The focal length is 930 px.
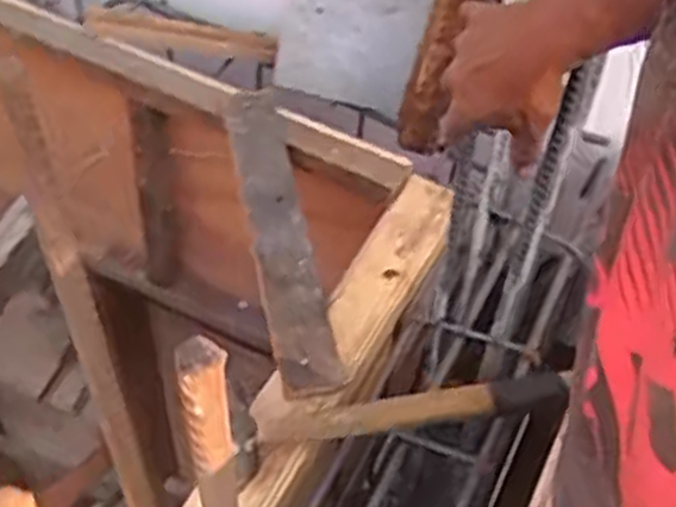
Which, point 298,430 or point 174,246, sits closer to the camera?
point 298,430

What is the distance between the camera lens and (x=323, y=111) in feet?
3.81

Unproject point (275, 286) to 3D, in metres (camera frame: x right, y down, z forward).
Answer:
(-0.061, 0.032, 0.916)

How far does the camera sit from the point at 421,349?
942 millimetres

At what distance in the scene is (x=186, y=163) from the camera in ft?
3.98

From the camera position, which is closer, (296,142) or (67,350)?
(296,142)

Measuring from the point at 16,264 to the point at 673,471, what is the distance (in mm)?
1262

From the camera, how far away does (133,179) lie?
48.23 inches

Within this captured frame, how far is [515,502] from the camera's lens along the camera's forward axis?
3.704 ft

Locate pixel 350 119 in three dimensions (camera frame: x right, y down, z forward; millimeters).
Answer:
(17, -183, 1276)

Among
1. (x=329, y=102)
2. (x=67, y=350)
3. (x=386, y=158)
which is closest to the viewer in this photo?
(x=386, y=158)

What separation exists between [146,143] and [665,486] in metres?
1.00

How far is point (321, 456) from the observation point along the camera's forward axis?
0.81 m

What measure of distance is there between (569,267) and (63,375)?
4.970ft

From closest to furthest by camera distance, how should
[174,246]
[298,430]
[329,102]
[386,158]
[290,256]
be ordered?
[298,430], [290,256], [386,158], [329,102], [174,246]

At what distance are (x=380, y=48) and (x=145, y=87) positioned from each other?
0.28 meters

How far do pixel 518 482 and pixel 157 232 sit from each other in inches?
22.92

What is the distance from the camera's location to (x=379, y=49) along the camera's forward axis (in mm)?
1111

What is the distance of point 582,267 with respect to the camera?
1022 millimetres

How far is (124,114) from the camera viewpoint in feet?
3.76

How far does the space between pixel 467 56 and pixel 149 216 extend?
0.72m

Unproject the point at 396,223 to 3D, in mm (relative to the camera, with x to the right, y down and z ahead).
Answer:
(63, -32, 994)

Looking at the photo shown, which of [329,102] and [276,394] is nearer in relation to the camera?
[276,394]
